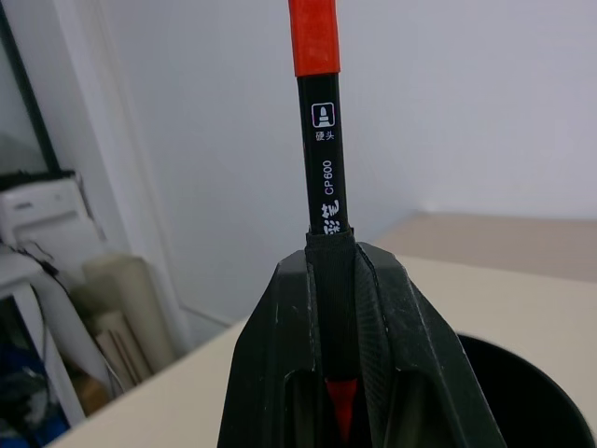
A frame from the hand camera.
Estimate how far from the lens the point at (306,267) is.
~3.4 inches
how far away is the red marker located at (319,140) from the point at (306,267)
~1.2 inches
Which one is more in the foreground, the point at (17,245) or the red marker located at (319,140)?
The red marker located at (319,140)
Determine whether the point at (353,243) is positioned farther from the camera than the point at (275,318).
Yes
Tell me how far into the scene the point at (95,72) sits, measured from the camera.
~42.7 inches
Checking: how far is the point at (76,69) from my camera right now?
~41.3 inches
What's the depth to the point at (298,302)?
~2.8 inches
